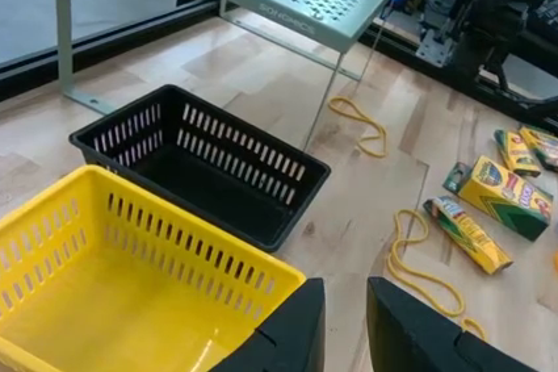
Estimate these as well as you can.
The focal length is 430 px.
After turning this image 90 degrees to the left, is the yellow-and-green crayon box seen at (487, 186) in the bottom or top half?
top
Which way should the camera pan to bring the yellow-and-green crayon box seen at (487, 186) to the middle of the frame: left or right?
right
